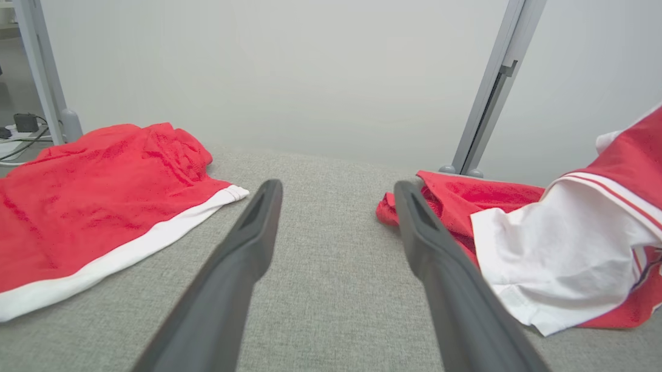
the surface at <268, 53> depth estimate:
0.63m
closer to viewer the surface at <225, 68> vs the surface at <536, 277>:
the surface at <536, 277>
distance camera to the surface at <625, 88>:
0.58m
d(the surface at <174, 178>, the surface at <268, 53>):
0.43m
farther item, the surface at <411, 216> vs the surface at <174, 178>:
the surface at <174, 178>
